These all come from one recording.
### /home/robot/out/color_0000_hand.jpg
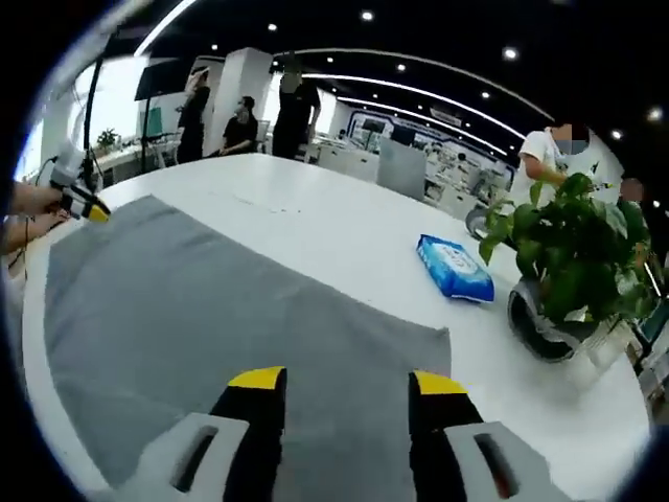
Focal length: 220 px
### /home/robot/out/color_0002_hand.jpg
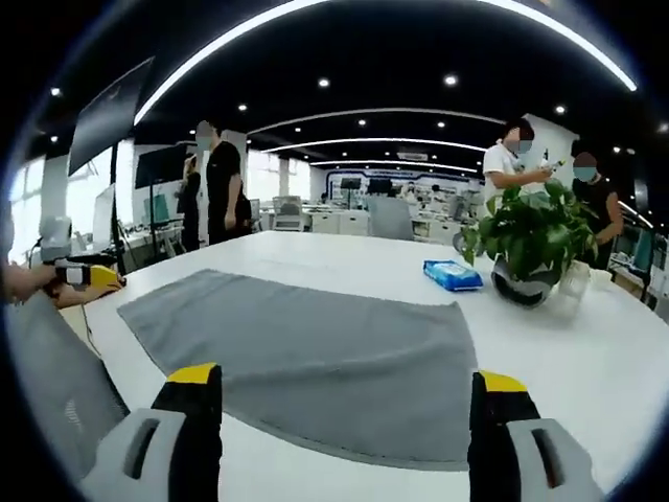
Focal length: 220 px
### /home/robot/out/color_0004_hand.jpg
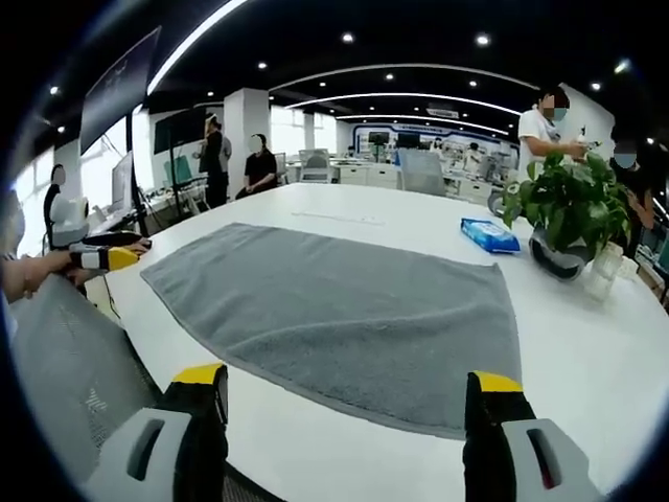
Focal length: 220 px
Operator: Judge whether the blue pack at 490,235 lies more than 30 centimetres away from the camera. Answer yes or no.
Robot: yes
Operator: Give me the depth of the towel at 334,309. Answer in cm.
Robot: ~27.5 centimetres
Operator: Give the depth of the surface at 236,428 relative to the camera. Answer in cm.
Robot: ~13.1 centimetres
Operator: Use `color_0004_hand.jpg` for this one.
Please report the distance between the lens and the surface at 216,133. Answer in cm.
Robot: ~201.7 centimetres
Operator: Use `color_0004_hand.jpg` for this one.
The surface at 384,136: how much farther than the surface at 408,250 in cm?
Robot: ~454.3 centimetres
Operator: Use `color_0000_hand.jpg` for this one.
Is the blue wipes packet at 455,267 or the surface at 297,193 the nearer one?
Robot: the blue wipes packet at 455,267
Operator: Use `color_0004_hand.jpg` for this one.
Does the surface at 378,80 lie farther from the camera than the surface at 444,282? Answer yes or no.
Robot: yes
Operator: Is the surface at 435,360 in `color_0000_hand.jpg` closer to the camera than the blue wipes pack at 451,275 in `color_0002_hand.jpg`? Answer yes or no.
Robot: yes
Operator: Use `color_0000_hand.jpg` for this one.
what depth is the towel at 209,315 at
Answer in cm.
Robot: ~18.8 centimetres
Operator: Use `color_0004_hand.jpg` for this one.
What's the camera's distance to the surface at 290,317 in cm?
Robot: ~26.0 centimetres
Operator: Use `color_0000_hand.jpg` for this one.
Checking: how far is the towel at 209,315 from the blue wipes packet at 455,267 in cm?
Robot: ~35.3 centimetres
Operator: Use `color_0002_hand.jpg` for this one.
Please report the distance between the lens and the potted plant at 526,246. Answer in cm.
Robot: ~34.7 centimetres
